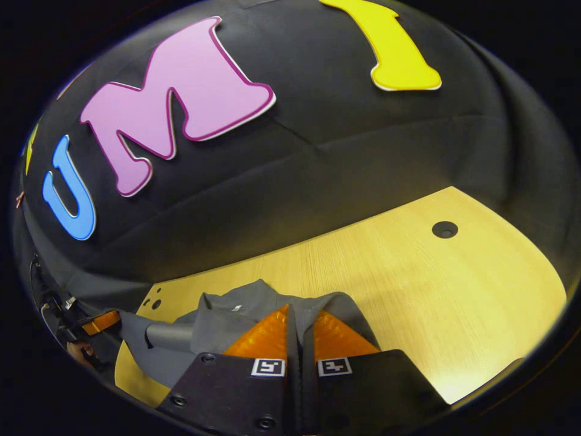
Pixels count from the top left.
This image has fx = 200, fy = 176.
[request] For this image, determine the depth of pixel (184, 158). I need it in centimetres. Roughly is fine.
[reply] The distance from the camera to pixel (184, 158) is 28 cm.
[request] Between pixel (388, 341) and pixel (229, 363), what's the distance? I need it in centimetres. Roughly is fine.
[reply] The distance of pixel (388, 341) from pixel (229, 363) is about 23 cm.
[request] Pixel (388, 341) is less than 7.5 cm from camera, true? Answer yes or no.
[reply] no
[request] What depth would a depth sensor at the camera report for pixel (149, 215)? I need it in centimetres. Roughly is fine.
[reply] By my estimate, pixel (149, 215) is 35 cm from the camera.
